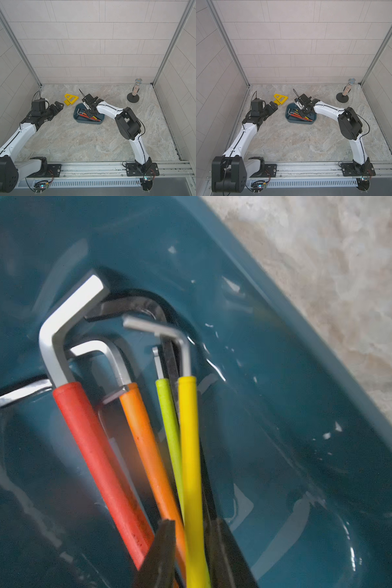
In the gripper's forward direction, the gap from the tips to the yellow hex key @ x=189, y=451 measures 1.9 cm.
Aligning the claw with the yellow hex key @ x=189, y=451 in the tool frame takes 0.3 cm left and 2.3 cm up.
